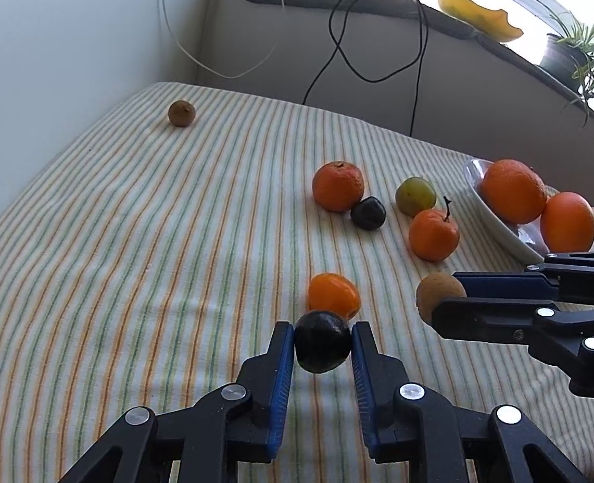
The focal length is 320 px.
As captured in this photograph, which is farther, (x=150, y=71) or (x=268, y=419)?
(x=150, y=71)

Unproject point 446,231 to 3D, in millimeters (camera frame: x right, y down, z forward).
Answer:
(100, -7, 198)

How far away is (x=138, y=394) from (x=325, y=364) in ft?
0.261

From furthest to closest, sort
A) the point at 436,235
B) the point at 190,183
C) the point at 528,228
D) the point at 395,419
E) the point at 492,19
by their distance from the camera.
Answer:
the point at 492,19 > the point at 528,228 > the point at 190,183 > the point at 436,235 > the point at 395,419

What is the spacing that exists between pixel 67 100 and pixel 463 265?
357mm

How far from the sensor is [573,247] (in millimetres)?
218

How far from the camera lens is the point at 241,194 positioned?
0.725ft

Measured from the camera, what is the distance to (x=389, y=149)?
33.5 cm

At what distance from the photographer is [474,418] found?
6.4 centimetres

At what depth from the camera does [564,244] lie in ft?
0.737

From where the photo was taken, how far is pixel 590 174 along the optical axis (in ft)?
1.865

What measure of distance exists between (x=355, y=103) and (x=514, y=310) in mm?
527

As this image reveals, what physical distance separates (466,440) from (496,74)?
2.136ft

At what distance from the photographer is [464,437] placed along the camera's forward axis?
59mm

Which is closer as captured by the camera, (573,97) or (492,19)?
(492,19)

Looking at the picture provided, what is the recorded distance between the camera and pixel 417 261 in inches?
8.29

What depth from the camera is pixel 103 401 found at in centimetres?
10.4

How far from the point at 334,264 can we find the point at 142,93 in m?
0.309

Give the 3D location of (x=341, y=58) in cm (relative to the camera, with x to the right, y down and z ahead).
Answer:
(7.1, -31.7, 48.4)

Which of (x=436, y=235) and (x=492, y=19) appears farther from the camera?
(x=492, y=19)

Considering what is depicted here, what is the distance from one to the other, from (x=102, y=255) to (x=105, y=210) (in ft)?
0.125

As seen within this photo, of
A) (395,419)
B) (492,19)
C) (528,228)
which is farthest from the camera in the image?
(492,19)

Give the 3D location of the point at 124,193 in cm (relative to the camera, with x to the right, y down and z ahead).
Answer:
(-12.0, -3.4, 19.7)
